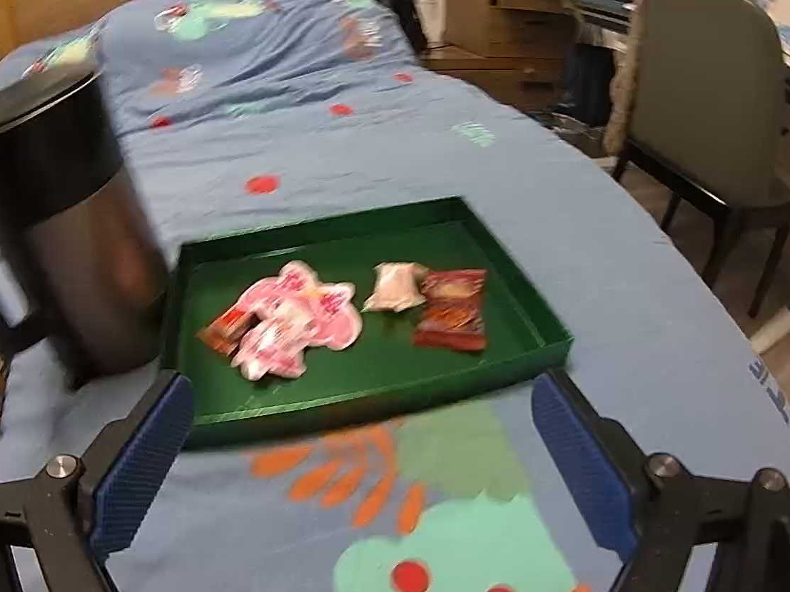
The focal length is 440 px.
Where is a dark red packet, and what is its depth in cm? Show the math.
Pixel: (451, 311)
Opposite edges: (422, 310), (481, 310)
Size in the image = 481 - 422 = 59 px
True size: about 4.9 cm
Distance from the camera = focal length * true size / size in the image = 440 * 4.9 / 59 = 36.5 cm
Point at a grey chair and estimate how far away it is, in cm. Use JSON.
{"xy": [704, 115], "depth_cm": 70.0}
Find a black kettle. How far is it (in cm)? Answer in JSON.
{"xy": [69, 229], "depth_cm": 25.4}
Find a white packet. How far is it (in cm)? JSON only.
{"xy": [394, 287], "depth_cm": 36.5}
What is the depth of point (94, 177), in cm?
26.0
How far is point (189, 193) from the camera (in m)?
0.55
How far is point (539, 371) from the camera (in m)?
0.30
